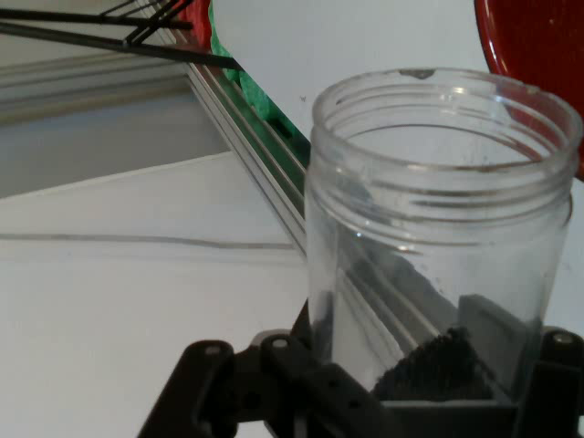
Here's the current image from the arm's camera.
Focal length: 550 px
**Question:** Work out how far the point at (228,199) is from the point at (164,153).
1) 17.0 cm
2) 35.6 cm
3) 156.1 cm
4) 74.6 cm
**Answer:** 1)

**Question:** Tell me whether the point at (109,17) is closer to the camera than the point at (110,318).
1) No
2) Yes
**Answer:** 1)

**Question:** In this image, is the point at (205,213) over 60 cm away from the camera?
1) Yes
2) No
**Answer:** 1)

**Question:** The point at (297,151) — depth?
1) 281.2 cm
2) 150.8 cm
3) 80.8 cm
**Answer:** 3)

